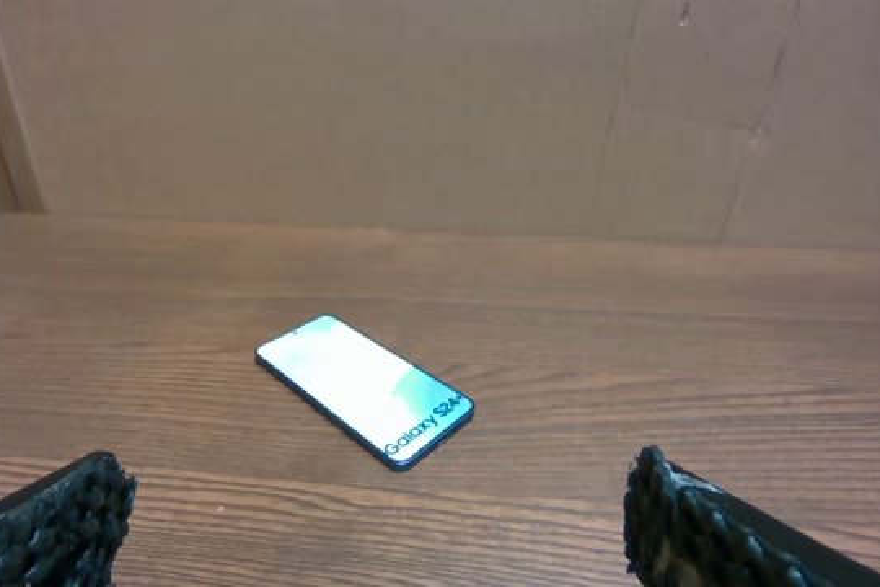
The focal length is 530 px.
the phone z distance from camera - 0.345 m
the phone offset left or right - 0.010 m right
